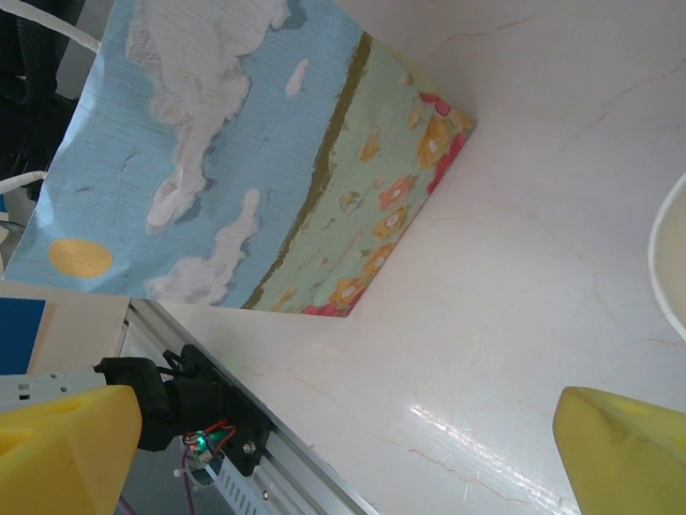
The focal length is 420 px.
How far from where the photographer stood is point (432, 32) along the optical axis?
1.282 feet

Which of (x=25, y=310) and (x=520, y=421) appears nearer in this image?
(x=520, y=421)

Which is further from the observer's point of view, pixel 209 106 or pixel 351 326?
pixel 351 326

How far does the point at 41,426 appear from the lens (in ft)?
0.236

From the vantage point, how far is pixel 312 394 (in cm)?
42.3

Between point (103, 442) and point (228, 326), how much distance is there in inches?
18.29

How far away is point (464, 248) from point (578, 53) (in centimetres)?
16.3

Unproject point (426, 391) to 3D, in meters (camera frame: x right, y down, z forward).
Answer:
(0.069, 0.109, 0.343)

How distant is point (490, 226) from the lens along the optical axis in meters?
0.327

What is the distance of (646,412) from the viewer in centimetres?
7.8

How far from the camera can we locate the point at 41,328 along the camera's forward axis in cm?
64.3

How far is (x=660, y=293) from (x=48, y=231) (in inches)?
10.09

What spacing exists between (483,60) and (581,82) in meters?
0.085

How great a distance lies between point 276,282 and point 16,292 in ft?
1.701

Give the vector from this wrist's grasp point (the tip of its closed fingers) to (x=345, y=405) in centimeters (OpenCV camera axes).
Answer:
(0.3, 10.5, 30.1)

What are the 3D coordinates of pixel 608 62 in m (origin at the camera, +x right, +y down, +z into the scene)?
(0.185, -0.135, 0.289)

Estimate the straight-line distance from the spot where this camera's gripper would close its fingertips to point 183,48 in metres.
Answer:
0.161

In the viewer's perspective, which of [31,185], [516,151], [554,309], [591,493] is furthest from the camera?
[516,151]

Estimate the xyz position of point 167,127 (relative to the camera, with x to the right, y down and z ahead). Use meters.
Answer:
(-0.079, -0.059, 0.190)

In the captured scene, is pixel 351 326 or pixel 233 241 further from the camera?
pixel 351 326

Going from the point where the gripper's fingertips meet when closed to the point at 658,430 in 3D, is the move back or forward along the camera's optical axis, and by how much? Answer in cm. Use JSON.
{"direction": "back", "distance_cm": 2.3}

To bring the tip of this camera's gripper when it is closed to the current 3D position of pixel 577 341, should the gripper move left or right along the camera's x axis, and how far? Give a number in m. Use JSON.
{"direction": "right", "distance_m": 0.155}

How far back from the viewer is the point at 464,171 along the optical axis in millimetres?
349

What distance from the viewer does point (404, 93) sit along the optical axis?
27.1 centimetres

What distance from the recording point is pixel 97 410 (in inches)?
3.17

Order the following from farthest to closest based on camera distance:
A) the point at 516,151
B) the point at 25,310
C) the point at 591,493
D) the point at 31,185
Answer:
the point at 25,310 > the point at 516,151 > the point at 31,185 > the point at 591,493

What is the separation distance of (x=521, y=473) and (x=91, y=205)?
31.0 cm
